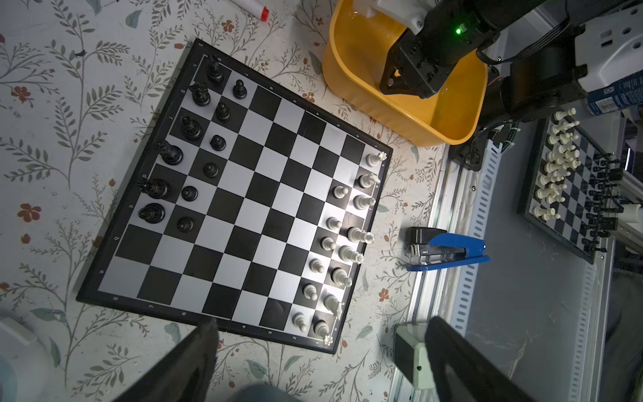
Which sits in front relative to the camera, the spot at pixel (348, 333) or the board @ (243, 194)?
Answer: board @ (243, 194)
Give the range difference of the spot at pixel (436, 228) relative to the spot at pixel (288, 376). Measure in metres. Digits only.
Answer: 0.058
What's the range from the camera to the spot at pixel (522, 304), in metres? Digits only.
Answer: 0.445
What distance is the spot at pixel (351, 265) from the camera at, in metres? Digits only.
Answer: 0.312
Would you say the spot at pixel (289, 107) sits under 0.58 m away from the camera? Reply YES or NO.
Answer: YES
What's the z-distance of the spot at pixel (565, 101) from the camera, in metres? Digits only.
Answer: 0.292
